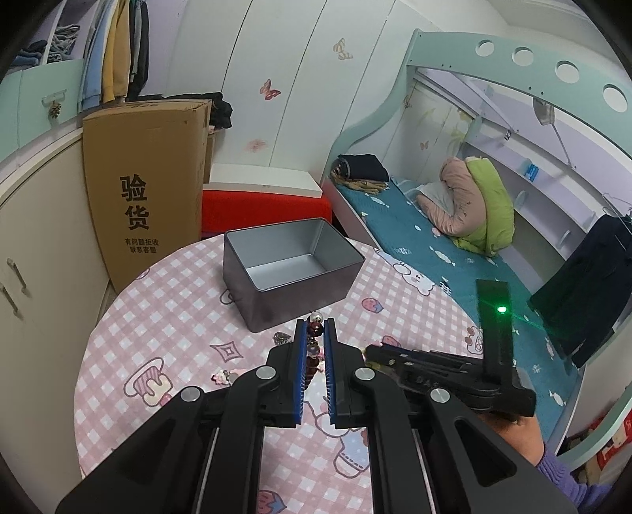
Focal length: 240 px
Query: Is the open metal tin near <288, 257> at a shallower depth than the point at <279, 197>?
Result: Yes
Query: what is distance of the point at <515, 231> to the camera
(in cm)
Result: Around 134.7cm
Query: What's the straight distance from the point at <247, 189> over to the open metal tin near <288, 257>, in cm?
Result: Around 100.1cm
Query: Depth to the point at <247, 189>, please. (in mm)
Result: Around 1212mm
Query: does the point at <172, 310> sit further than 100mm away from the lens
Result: Yes
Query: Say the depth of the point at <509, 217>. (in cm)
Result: Around 120.1cm
